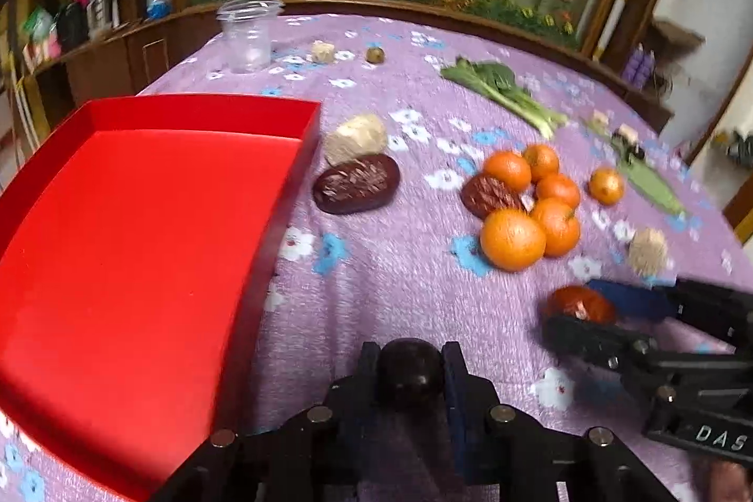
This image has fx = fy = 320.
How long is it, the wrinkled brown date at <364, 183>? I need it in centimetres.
I'd say 5.0cm.

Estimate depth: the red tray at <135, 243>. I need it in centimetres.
It's roughly 13.0cm from the lens.

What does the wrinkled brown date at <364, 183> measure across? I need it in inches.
Approximately 1.2in.

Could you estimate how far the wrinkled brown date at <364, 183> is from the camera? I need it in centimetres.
Around 17.0cm.

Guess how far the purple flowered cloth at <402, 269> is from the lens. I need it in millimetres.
About 165mm.

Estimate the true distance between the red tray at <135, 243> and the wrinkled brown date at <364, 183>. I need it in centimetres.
Around 13.6cm.

